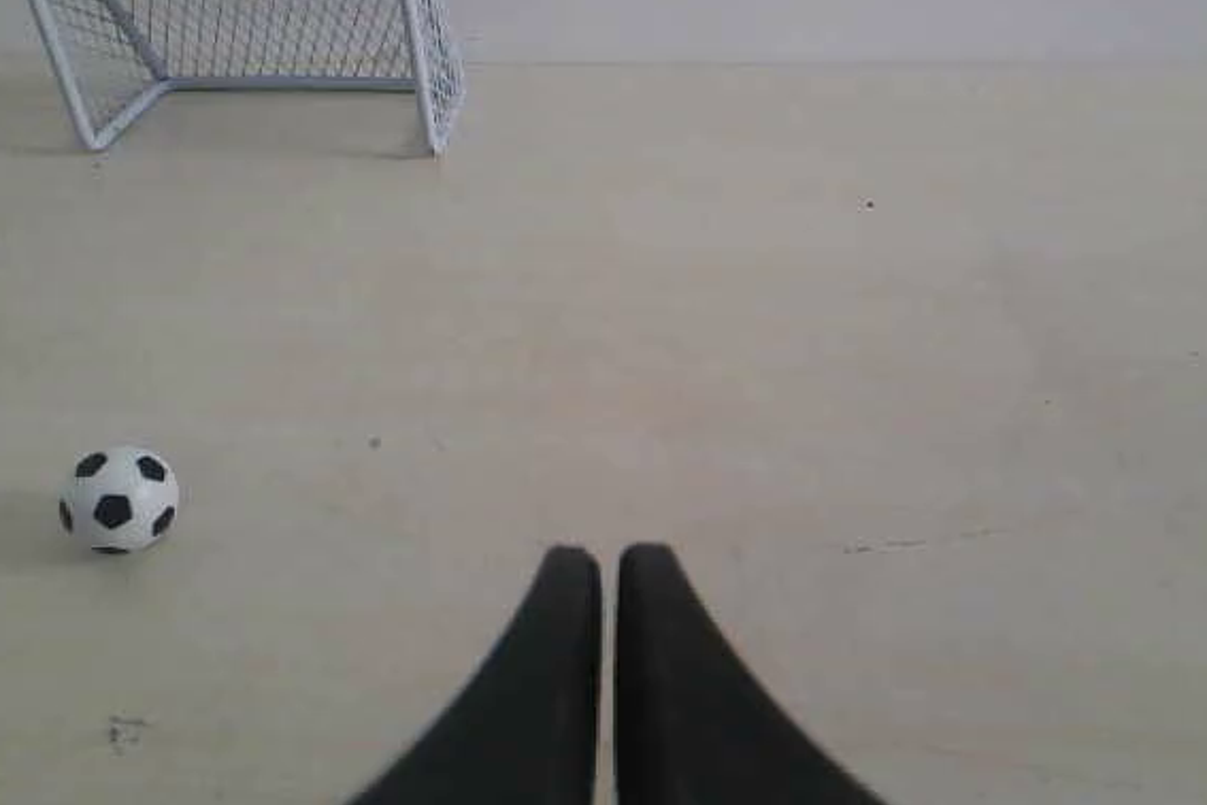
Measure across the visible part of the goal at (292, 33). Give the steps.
Physical size ≈ 21.5 cm
Opposite edges: (39, 33), (450, 33)
Size in pixels = 450 - 39 = 411 px
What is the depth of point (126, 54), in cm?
66.5
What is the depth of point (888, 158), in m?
0.558
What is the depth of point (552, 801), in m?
0.069
